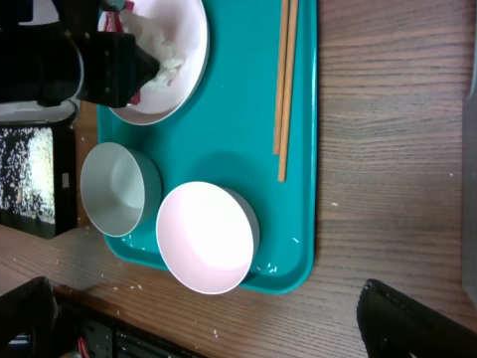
how far is the teal tray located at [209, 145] off the gripper centerline, left or right, in meters?

0.003 metres right.

How far in the gripper's pointing direction does the teal tray lie beyond the fingertips, in meters?

Around 0.289 metres.

